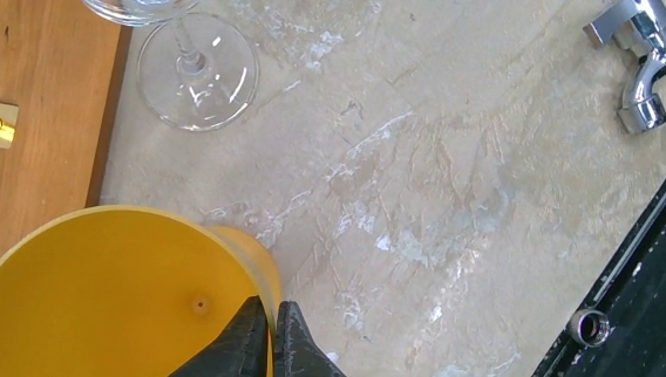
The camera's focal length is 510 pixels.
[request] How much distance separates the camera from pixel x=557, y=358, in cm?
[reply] 31.7 centimeters.
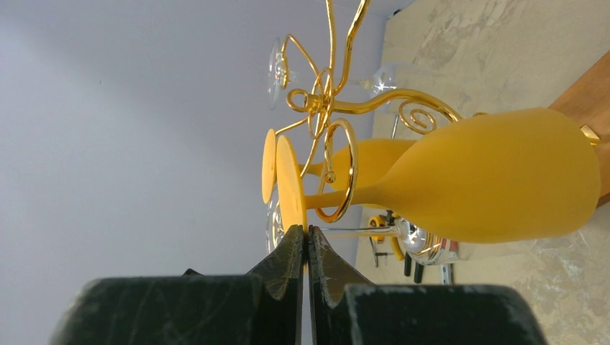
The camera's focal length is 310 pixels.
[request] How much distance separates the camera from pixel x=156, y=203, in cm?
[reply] 79.0 centimeters.
